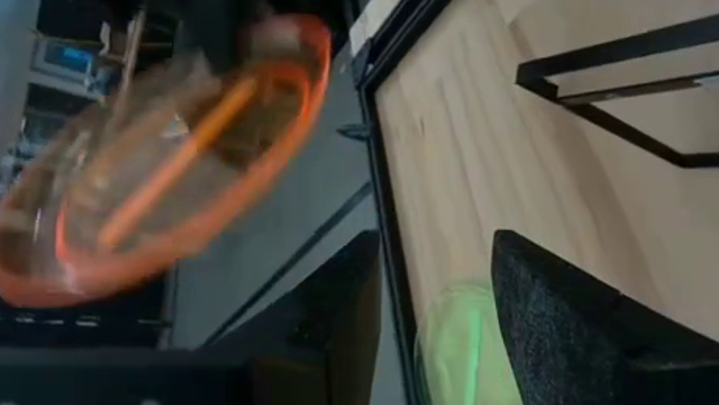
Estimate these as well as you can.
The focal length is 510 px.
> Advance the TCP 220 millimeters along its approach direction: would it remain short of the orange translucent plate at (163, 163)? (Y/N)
N
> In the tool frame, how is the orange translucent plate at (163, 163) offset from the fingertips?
In the end effector's frame, the offset from the fingertips to the orange translucent plate at (163, 163) is 127 millimeters left, 27 millimeters down and 137 millimeters forward.
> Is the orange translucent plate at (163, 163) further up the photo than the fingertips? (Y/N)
Y.
